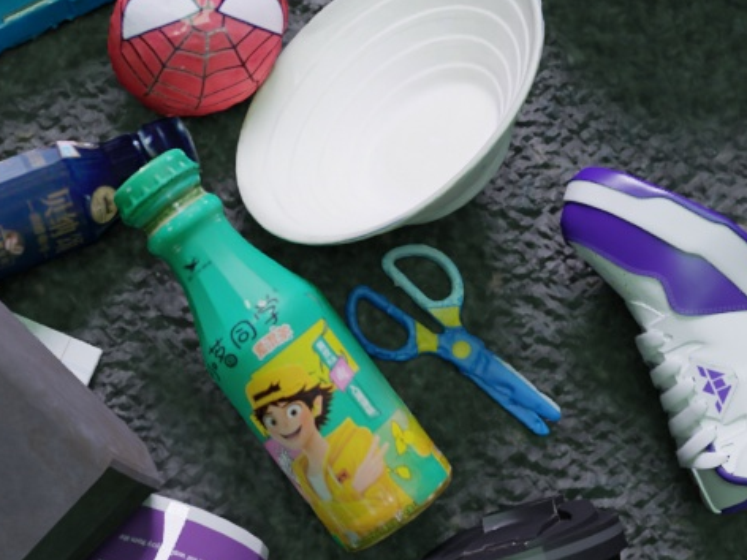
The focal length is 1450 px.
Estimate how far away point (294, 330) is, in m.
0.673
